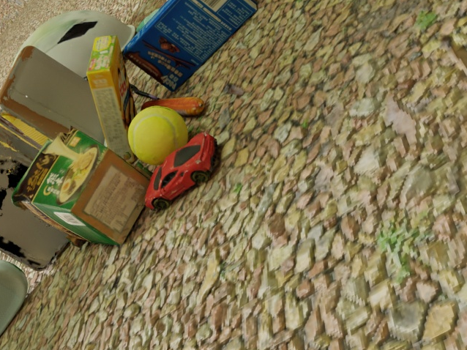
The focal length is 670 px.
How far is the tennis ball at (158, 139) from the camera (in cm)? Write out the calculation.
Endpoints: (132, 153), (180, 115)
Physical span ≈ 6.7 cm
Apparent span = √((180 − 132)² + (153 − 115)²) = 61 px
Depth = focal length × physical span / apparent span = 670 × 6.7 / 61 = 73.6 cm
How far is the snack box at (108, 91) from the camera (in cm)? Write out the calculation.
Endpoints: (98, 37), (130, 161)
Physical span ≈ 16.1 cm
Apparent span = √((130 − 98)² + (161 − 37)²) = 128 px
Depth = focal length × physical span / apparent span = 670 × 16.1 / 128 = 84.3 cm
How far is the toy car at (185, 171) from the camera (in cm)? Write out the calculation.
Endpoints: (144, 199), (217, 145)
Physical span ≈ 9.2 cm
Apparent span = √((217 − 144)² + (199 − 145)²) = 91 px
Depth = focal length × physical span / apparent span = 670 × 9.2 / 91 = 67.7 cm
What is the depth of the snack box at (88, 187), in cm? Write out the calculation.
Endpoints: (34, 158), (137, 220)
Physical span ≈ 13.4 cm
Apparent span = √((137 − 34)² + (220 − 158)²) = 120 px
Depth = focal length × physical span / apparent span = 670 × 13.4 / 120 = 74.8 cm
